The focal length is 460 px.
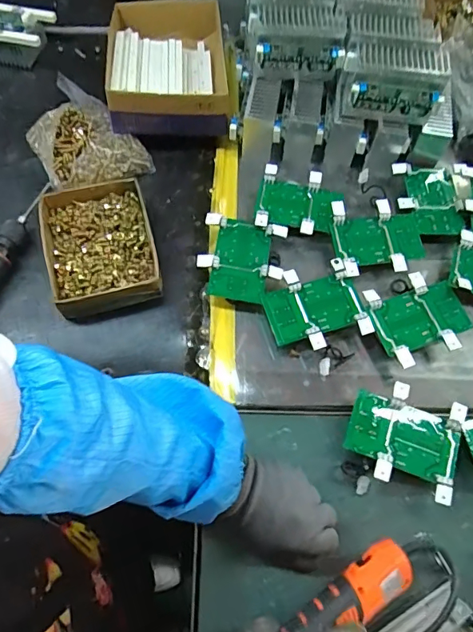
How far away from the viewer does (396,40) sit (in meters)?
0.602

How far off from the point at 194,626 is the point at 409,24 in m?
0.770

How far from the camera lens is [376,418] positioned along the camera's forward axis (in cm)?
50.8

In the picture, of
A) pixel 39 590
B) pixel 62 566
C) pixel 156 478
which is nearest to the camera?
pixel 156 478

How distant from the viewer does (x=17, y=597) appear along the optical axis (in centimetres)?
36.8

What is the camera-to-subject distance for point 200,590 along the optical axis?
455 millimetres

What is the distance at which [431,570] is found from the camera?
463 millimetres

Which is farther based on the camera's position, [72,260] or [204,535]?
[72,260]

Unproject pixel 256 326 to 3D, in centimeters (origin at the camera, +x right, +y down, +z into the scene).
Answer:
(2.5, 1.3, 58.7)

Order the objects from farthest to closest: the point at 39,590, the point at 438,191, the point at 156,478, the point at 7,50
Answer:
the point at 7,50 → the point at 438,191 → the point at 39,590 → the point at 156,478

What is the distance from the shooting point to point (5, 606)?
0.347 metres

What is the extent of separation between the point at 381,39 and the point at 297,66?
114 mm

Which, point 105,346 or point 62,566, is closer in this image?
point 62,566

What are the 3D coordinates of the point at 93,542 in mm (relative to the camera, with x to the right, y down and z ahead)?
(-182, 287, 579)

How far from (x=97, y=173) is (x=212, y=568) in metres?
0.528

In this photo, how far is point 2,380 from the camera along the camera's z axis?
0.811ft

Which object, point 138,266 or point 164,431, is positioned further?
point 138,266

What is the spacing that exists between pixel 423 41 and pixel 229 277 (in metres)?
0.407

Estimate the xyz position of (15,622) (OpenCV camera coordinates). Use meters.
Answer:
(-0.166, 0.230, 0.343)

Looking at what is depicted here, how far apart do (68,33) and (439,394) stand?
0.844m

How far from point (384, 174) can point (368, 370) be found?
0.311 metres

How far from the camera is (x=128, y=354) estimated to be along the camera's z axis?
1.817 feet

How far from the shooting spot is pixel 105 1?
2.850 ft
